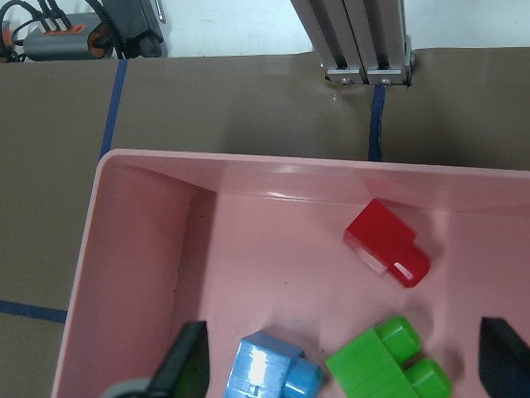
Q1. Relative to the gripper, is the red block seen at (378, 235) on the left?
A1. No

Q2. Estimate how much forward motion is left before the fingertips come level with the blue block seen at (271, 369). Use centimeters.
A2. 12.7cm

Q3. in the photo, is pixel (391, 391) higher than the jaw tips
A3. No

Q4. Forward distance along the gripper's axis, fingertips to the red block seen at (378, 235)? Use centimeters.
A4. 14.4cm

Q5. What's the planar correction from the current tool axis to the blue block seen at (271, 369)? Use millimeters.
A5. 37mm left and 91mm down

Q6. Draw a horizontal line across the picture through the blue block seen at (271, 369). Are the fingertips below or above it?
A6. Above

